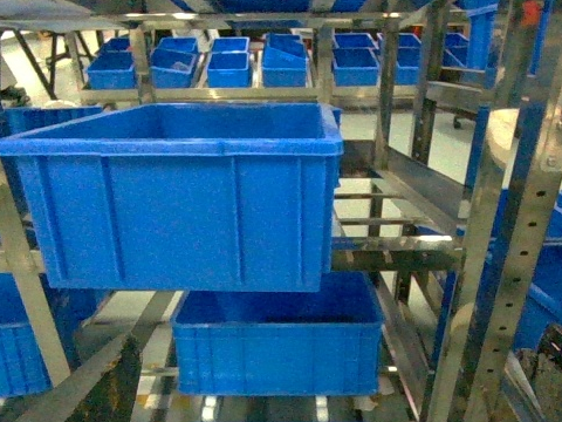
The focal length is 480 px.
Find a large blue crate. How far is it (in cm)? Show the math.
Pixel: (253, 345)
Edges: (175, 336), (380, 332)
Size in the image = √((380 − 175)² + (336 − 332)²) = 205 px
True size ≈ 40.1 cm
Depth = focal length × true size ÷ size in the image = 480 × 40.1 ÷ 205 = 93.9 cm
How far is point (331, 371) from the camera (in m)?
0.959
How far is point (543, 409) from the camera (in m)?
0.100
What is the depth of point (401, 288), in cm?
155.9
